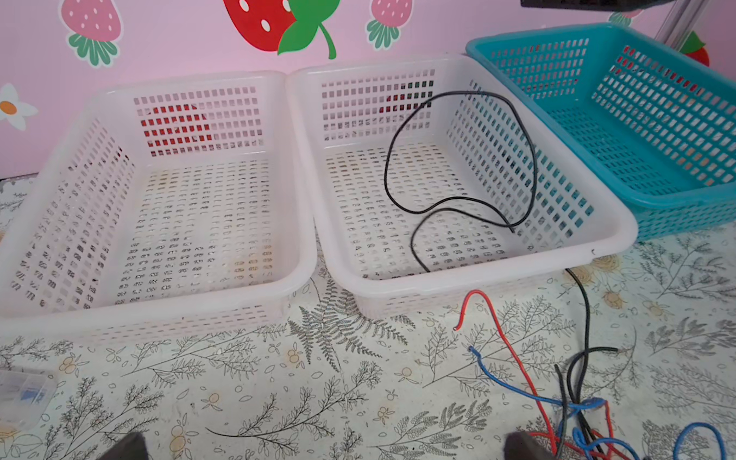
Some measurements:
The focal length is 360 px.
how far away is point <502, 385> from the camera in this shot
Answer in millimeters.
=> Roughly 337 millimeters from the viewpoint.
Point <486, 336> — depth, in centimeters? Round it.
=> 37 centimeters, roughly.
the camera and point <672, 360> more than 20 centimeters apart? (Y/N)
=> Y.
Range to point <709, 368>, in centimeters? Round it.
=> Somewhere near 36 centimeters.
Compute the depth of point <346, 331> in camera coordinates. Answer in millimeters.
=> Somewhere near 361 millimeters.
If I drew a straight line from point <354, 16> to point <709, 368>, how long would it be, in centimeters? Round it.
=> About 56 centimeters.
